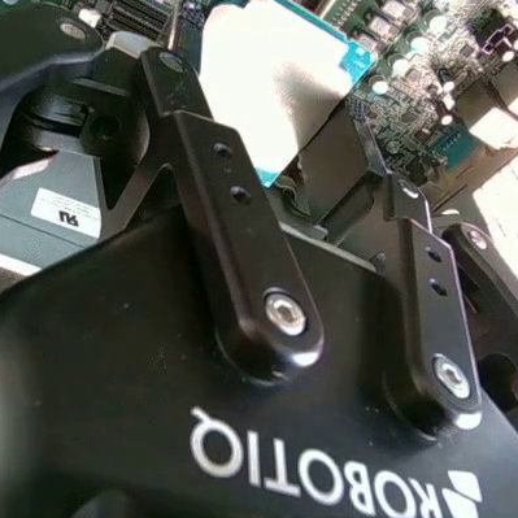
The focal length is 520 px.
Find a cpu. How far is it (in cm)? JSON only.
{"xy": [281, 57], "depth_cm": 12.6}
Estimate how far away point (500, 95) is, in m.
0.265
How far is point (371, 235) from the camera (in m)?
0.105
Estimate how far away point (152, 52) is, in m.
0.102
